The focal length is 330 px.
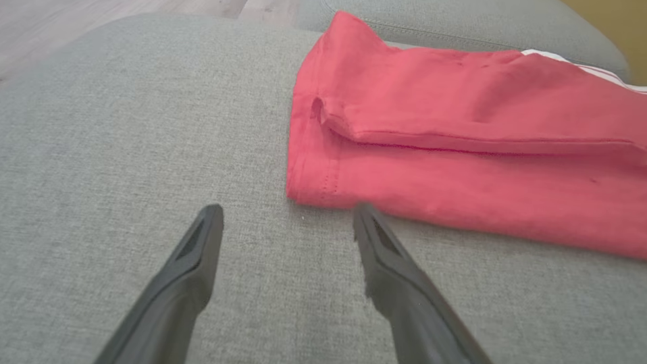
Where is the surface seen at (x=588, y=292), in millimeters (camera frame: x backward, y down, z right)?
(-160, 51, 121)

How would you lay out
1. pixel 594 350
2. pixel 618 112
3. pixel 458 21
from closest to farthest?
pixel 594 350 < pixel 618 112 < pixel 458 21

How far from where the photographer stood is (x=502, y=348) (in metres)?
0.136

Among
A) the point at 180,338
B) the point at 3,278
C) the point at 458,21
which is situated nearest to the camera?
the point at 180,338

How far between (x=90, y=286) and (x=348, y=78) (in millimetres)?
200

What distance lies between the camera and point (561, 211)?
0.176 metres

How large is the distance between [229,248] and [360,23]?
0.239 meters

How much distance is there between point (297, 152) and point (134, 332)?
12.5 cm

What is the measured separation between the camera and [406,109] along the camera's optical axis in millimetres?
234

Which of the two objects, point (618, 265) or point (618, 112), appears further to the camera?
point (618, 112)

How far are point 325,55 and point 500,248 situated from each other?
0.175 meters

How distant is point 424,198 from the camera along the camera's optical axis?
0.537 feet

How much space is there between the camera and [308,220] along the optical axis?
0.159m

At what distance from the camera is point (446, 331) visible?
6.7 cm

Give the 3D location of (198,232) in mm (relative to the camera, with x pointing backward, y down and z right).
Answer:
(-87, 14, -34)

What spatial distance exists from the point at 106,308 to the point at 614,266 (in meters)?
0.233

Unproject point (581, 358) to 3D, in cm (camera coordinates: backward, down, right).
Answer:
(-13.9, 7.1, 10.3)

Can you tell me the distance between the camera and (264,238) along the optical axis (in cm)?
14.9

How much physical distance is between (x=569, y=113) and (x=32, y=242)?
349 millimetres

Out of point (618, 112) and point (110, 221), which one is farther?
point (618, 112)

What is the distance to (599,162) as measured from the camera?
0.693 ft

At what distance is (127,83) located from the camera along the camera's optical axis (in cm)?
22.0

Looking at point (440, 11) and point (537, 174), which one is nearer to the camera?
point (537, 174)
